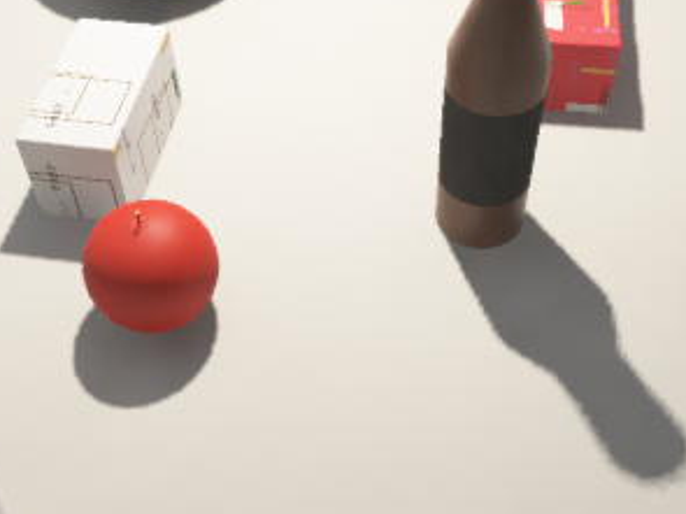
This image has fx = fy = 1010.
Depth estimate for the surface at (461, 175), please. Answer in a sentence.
The camera's distance to the surface at (461, 175) comes out to 0.63 m.
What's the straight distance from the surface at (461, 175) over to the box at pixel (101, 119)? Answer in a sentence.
Measured point to point, the surface at (461, 175) and the box at pixel (101, 119) are 0.23 m apart.
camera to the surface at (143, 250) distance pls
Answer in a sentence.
From the viewpoint of this photo, the surface at (143, 250) is 0.58 m away.
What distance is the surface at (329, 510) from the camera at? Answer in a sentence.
The picture puts the surface at (329, 510) at a depth of 0.55 m.
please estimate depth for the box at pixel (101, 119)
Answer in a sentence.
The z-distance from the camera to the box at pixel (101, 119) is 0.66 m.
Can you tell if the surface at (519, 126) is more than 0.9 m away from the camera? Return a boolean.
False
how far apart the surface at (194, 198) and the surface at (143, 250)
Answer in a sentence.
As the crow flies, the surface at (194, 198) to the surface at (143, 250) is 0.13 m.
